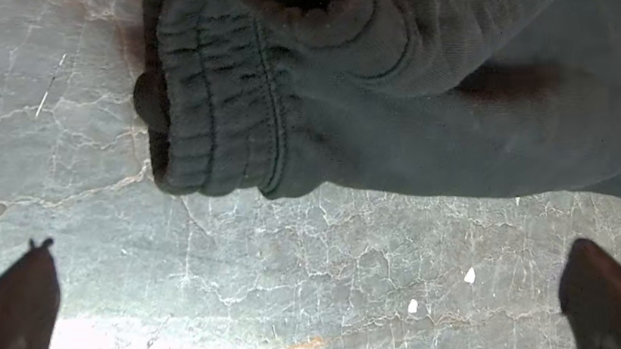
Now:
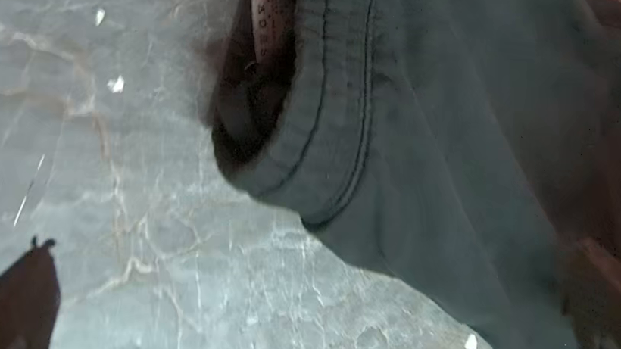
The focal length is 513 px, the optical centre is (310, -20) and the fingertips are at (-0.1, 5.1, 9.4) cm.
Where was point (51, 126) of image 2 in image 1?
[72, 27]
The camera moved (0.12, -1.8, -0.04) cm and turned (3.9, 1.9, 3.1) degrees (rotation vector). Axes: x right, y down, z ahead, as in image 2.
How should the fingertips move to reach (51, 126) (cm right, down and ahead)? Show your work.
In image 1: (72, 27)
Lens distortion: small, but non-square pixels can throw off triangulation
Depth ~ 21.2 cm
Right of the camera ~ -10.8 cm
Down from the camera ~ 5.7 cm
From the fingertips = (right, down, depth) - fingertips = (-10.8, 5.7, 21.2) - (-0.1, 5.1, 9.4) = (-10.7, 0.6, 11.8) cm
Between the fingers? no
